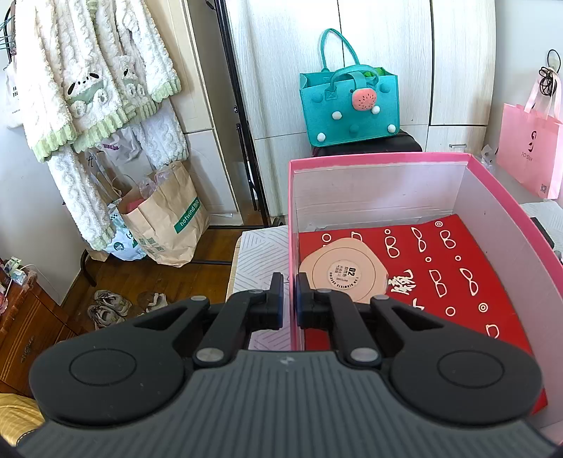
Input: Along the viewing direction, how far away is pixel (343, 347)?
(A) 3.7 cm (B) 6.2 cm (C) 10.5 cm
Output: B
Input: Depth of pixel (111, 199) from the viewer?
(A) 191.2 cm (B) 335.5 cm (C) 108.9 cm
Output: C
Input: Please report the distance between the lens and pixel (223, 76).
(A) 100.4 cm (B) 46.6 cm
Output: A
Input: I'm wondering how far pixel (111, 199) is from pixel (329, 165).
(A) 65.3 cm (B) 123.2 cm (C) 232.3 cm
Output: B
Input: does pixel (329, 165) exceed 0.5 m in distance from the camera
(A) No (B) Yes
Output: A
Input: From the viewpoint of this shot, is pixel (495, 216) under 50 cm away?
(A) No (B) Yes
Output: B
